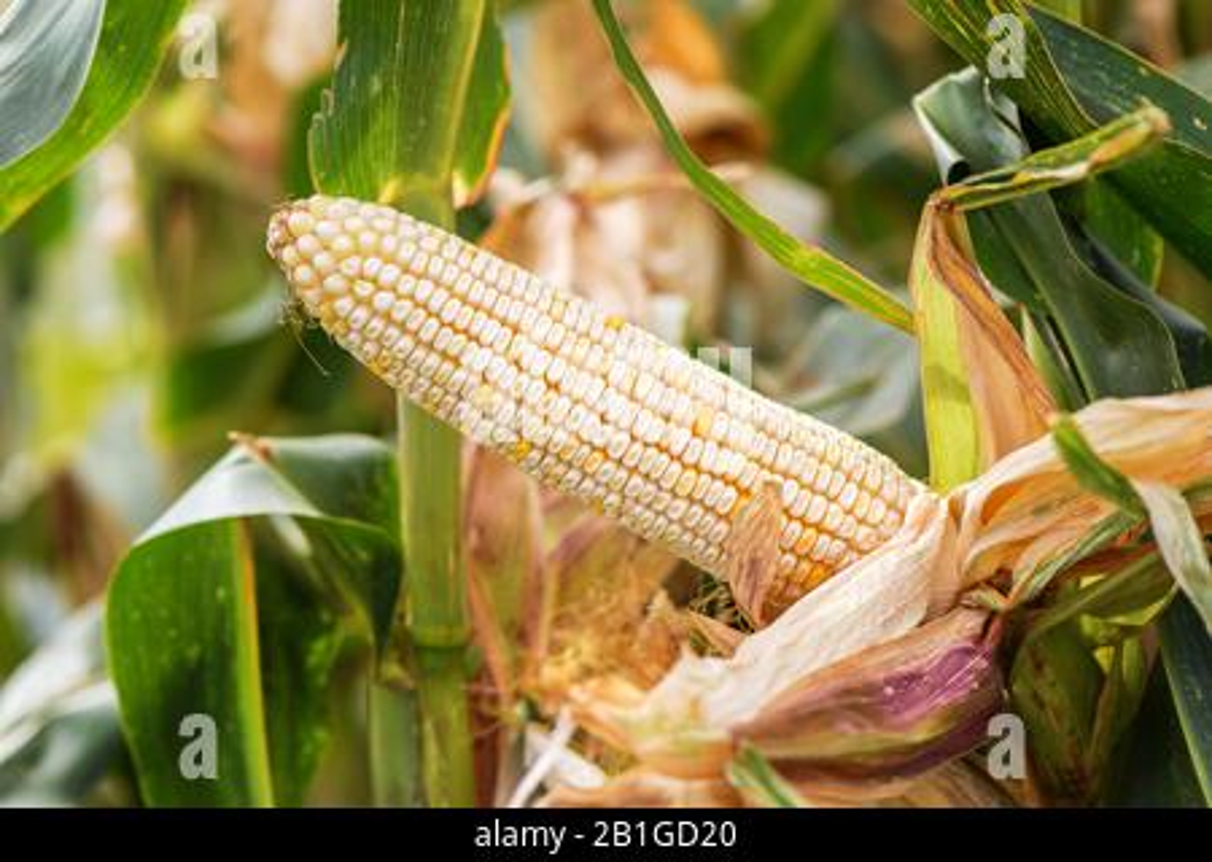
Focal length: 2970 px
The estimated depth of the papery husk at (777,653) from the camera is 74 centimetres.
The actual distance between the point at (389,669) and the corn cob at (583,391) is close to 18 centimetres.
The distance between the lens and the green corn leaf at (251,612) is 94 centimetres.
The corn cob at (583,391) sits 75 centimetres from the camera.
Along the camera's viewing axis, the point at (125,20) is 81 centimetres out.
